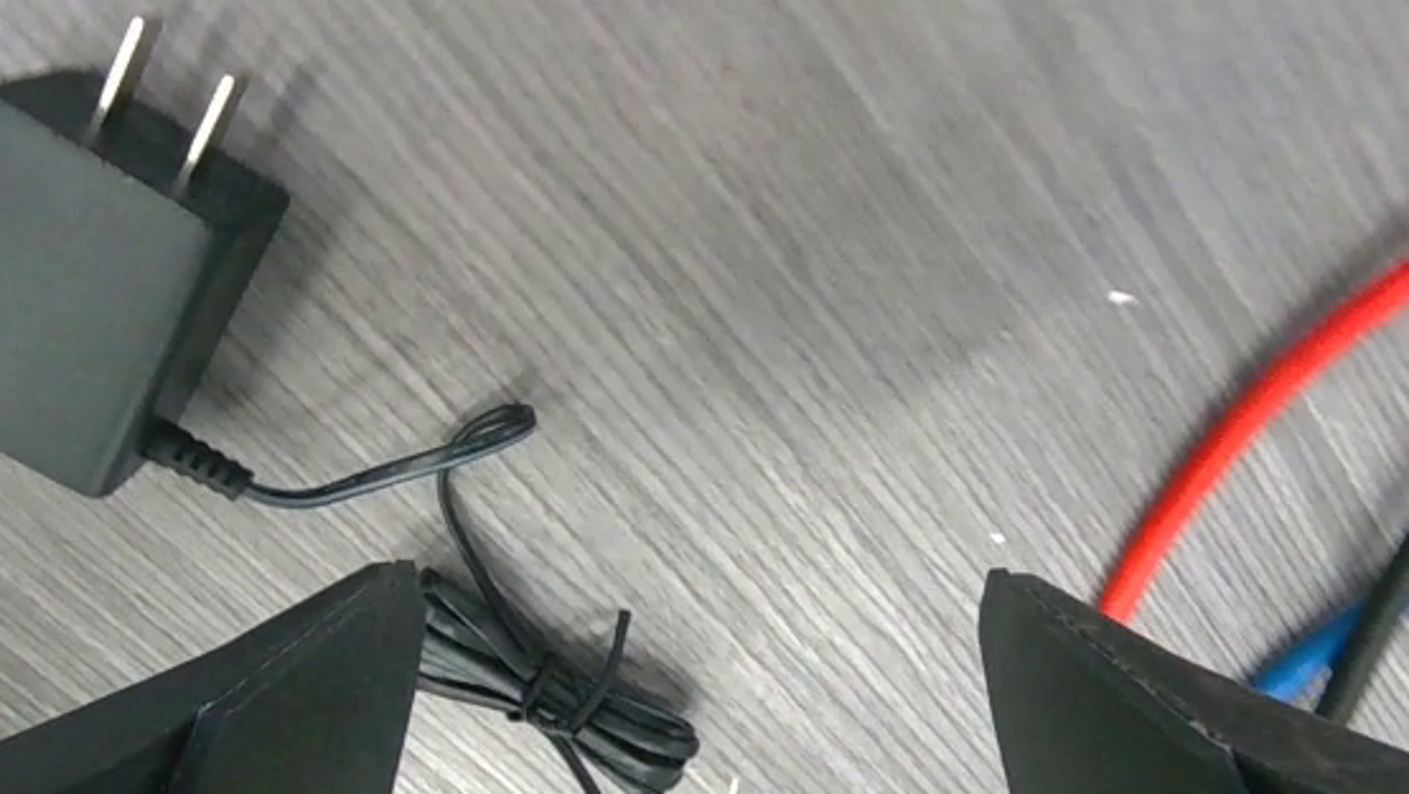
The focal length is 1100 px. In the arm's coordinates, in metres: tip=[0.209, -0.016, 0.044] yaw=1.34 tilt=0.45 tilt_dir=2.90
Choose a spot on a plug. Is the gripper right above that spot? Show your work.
Plug: pixel (108, 222)
Where the gripper would land: (695, 475)
Offset right in the image ≈ -0.076 m
Offset up in the image ≈ 0.048 m
Image right, in the arm's axes = (cos(yaw), sin(yaw)) = (cos(1.34), sin(1.34)) = (0.229, 0.973)
Image up, in the arm's axes = (-sin(yaw), cos(yaw)) = (-0.973, 0.229)
Move = offset right × image right + offset up × image up = -0.076 × (0.229, 0.973) + 0.048 × (-0.973, 0.229) = (-0.064, -0.063) m
Target = tip + move = (0.209, -0.016) + (-0.064, -0.063) = (0.145, -0.079) m
Length of the move = √((-0.064)² + (-0.063)²) = 0.090 m
Lined up (within 0.02 m)? 0.090 ≥ 0.02, so no
